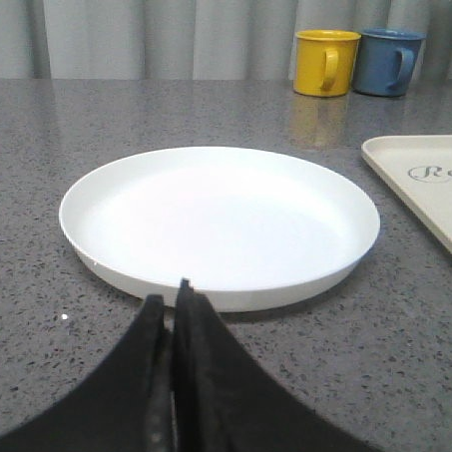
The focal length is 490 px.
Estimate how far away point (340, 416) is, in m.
0.179
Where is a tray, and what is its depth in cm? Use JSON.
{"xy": [442, 175], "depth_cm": 37.3}
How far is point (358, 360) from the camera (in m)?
0.204
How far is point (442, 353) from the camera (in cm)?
20.7
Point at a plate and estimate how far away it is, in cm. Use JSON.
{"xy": [264, 228], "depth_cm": 30.5}
